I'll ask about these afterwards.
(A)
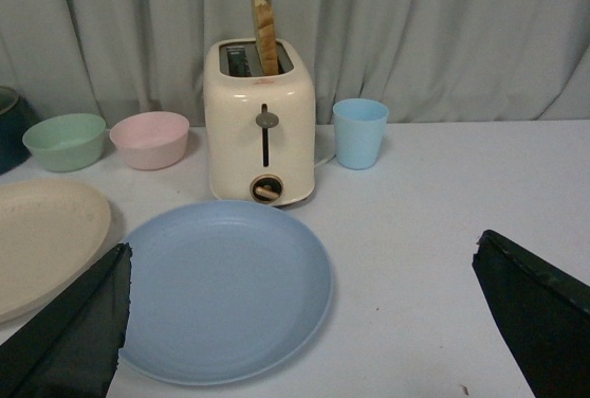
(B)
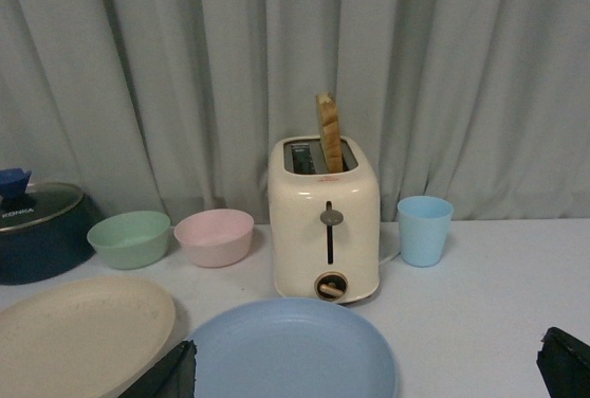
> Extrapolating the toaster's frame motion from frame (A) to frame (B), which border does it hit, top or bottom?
Bottom
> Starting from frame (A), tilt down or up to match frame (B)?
Up
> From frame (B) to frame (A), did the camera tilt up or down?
Down
